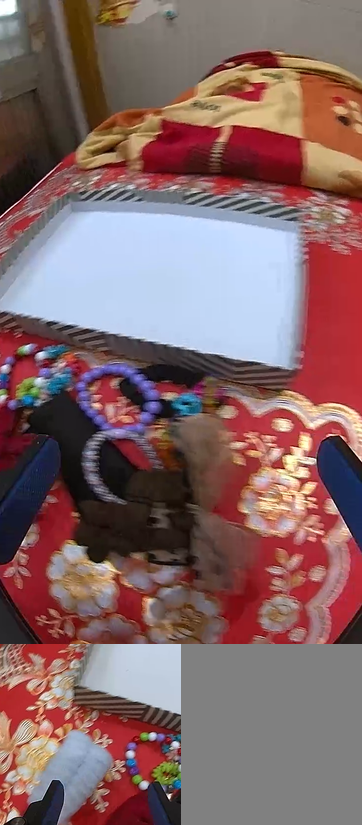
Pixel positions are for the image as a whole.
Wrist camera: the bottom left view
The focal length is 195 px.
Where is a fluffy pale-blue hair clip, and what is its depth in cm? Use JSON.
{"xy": [72, 776], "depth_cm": 16.1}
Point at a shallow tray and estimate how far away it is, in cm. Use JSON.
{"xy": [170, 719], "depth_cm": 20.2}
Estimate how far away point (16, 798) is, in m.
0.18
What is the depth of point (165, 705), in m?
0.24
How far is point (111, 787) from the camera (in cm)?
19.5
